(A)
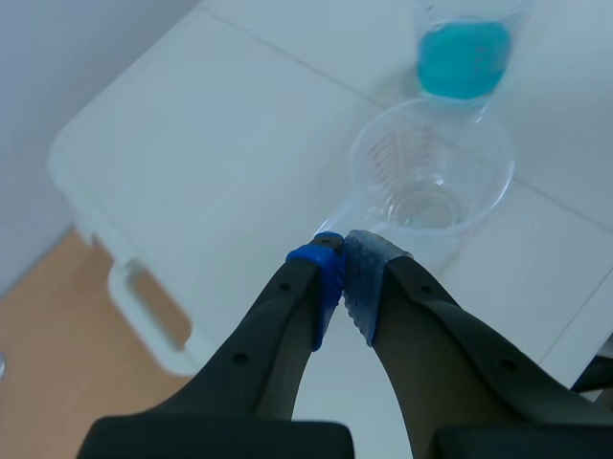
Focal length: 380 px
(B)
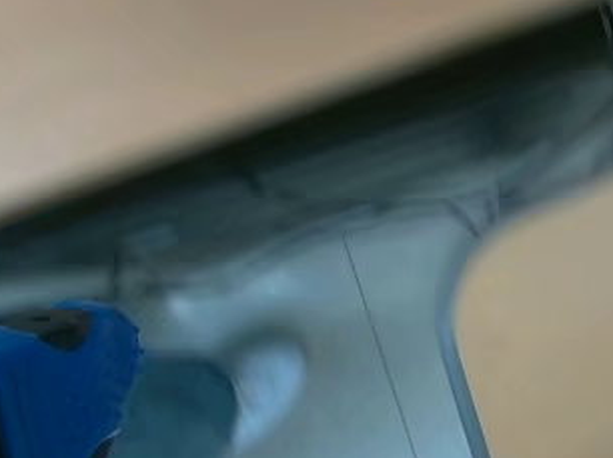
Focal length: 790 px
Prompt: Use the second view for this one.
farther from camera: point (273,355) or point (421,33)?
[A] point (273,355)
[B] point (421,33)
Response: [A] point (273,355)

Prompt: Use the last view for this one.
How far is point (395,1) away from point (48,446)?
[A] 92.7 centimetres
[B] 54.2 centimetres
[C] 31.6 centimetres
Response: [C] 31.6 centimetres

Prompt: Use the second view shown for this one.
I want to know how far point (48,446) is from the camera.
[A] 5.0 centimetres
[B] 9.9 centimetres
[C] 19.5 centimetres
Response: [B] 9.9 centimetres

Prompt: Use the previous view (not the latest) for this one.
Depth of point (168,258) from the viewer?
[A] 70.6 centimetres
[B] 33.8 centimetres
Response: [B] 33.8 centimetres

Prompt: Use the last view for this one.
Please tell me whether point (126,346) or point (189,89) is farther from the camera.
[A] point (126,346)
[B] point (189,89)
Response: [B] point (189,89)

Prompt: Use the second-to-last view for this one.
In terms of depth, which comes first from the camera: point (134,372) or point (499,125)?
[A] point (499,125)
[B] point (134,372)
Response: [A] point (499,125)

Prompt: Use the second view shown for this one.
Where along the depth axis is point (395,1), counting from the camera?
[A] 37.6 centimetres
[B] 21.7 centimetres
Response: [A] 37.6 centimetres

